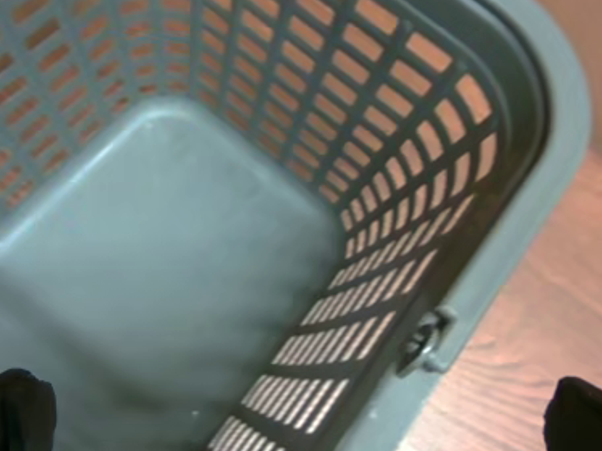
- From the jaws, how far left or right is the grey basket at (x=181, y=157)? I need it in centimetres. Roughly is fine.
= left by 10
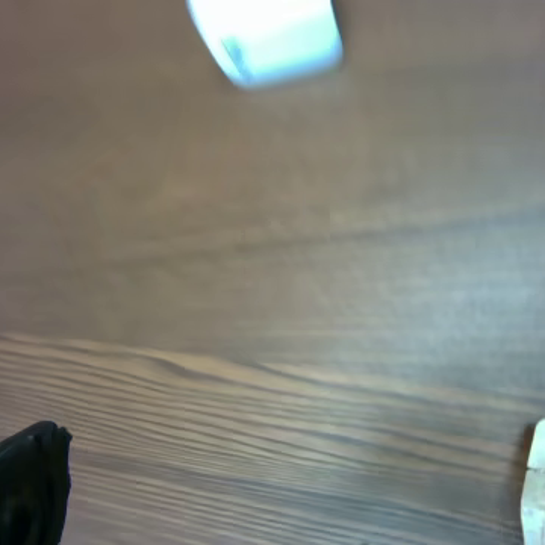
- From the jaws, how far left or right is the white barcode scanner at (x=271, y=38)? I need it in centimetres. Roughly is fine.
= left by 4
